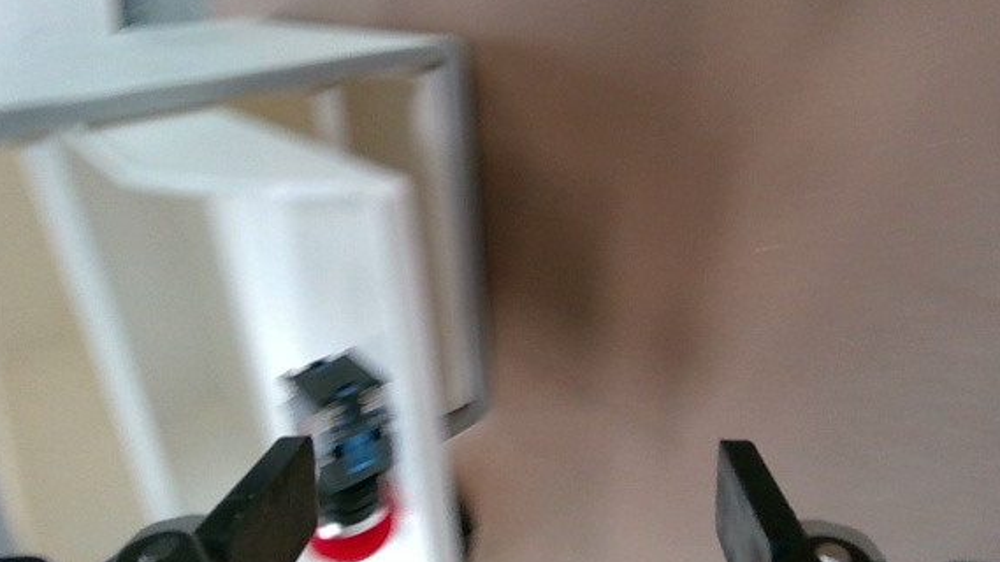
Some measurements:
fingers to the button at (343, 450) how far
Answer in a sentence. The button at (343, 450) is located 12 cm from the end effector's fingertips.
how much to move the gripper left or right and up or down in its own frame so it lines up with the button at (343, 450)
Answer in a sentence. The alignment correction needed for the button at (343, 450) in the end effector's frame is 7 cm to the left and 3 cm down.
